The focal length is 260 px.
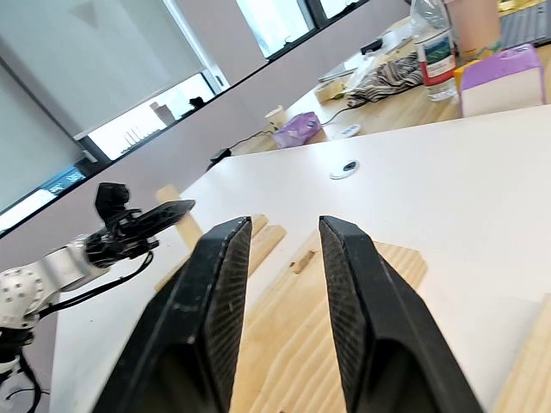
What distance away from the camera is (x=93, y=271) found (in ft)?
1.169

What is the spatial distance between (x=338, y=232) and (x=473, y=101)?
462 millimetres

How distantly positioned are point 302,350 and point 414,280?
0.122 meters

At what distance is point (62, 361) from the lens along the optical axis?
47.8 cm

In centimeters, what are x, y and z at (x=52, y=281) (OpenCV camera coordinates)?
(-29.4, 8.8, 33.5)

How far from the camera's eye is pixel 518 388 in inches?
5.57

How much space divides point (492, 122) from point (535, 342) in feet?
1.116

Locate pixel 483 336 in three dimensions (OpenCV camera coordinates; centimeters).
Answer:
(14.7, 9.0, 19.1)

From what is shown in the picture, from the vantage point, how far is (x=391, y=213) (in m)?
0.340

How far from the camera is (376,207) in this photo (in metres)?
0.365

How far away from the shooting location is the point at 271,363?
0.224 meters

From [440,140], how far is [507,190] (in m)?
0.159

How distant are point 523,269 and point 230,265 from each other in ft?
0.835

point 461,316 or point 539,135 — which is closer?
point 461,316

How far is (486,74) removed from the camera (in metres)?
0.396

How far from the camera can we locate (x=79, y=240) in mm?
356

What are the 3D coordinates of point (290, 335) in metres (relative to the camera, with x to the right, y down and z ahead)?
(0.008, 0.111, 0.236)

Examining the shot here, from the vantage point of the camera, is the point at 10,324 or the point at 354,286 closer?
the point at 354,286

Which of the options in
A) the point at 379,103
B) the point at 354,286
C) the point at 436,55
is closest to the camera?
the point at 354,286

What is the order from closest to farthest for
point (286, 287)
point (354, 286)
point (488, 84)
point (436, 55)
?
1. point (354, 286)
2. point (286, 287)
3. point (488, 84)
4. point (436, 55)

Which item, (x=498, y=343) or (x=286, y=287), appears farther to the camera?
(x=286, y=287)

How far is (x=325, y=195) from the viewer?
0.458 meters

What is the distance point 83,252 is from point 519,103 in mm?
643
